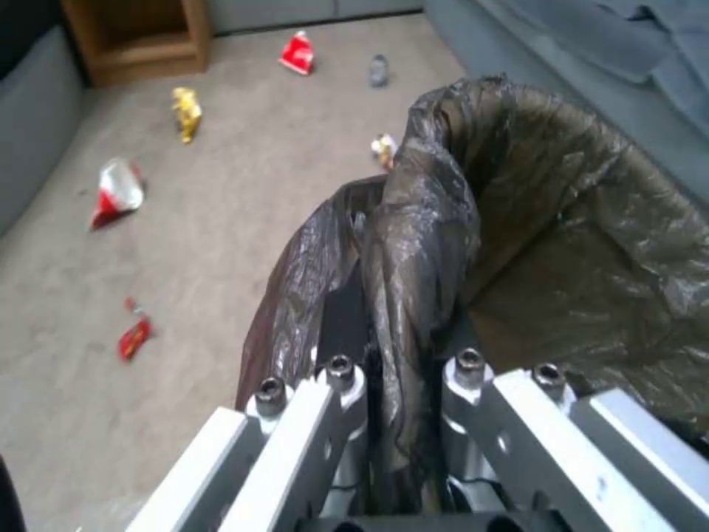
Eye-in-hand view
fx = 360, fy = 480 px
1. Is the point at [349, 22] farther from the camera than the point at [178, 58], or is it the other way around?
the point at [349, 22]
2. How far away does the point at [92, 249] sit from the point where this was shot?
0.74 m
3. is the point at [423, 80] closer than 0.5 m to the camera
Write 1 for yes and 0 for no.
0
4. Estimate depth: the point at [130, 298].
0.65 m
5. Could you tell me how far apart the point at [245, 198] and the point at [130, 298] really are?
0.29 m
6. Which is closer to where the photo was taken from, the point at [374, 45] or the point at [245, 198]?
the point at [245, 198]
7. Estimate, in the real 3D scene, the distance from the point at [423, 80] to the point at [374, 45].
0.32 m
